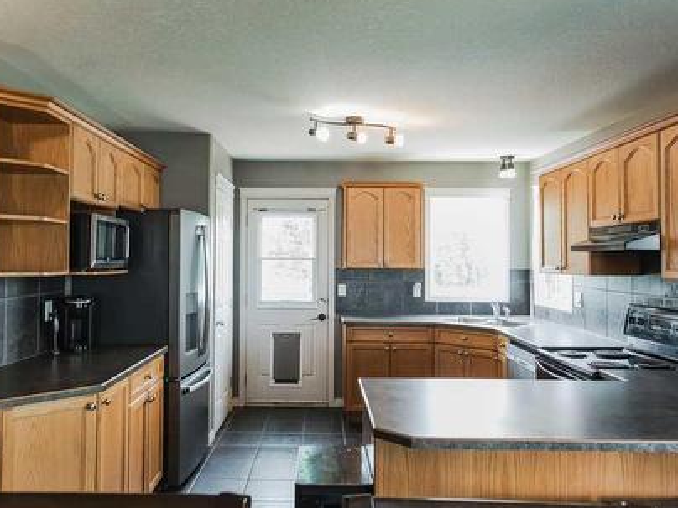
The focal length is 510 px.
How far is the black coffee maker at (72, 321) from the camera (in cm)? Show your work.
Edge pixels: (69, 295), (69, 352)
Real size ~ 31.7 cm
Size in pixels = 352 - 295 = 57 px
Depth = focal length * real size / size in pixels = 510 * 31.7 / 57 = 283.6 cm
